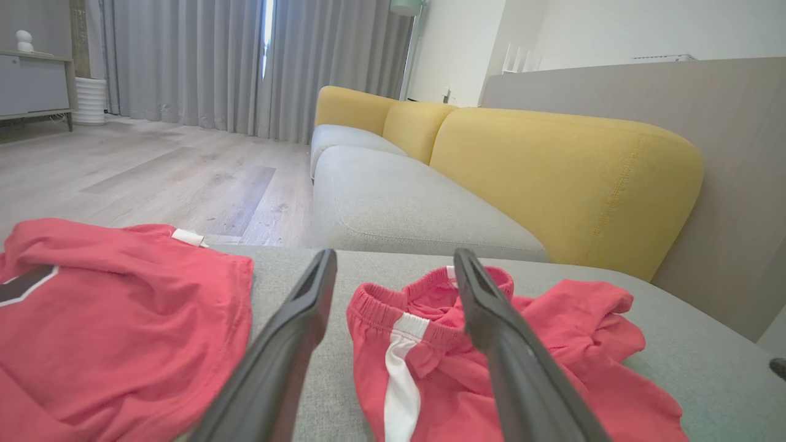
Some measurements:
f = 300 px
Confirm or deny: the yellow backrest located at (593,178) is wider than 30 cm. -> Yes.
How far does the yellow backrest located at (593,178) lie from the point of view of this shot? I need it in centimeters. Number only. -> 71.5
